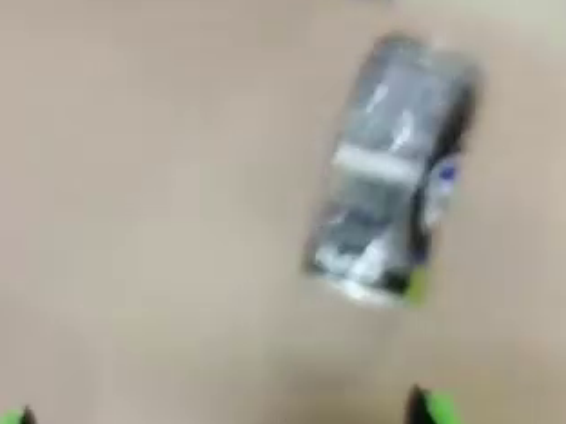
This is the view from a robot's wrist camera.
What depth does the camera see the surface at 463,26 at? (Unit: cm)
31.7
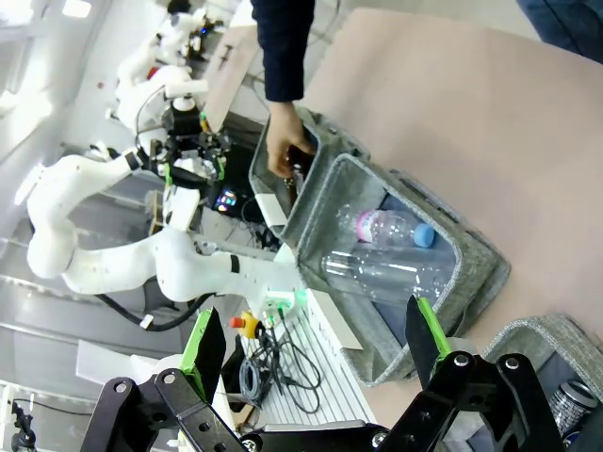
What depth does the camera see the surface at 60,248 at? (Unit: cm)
66.7
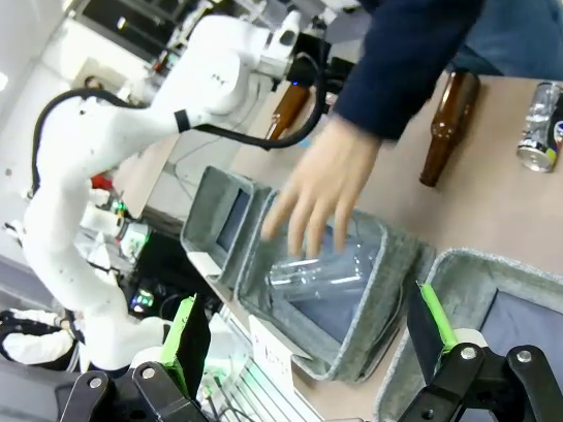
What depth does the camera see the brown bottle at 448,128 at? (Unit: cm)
50.5
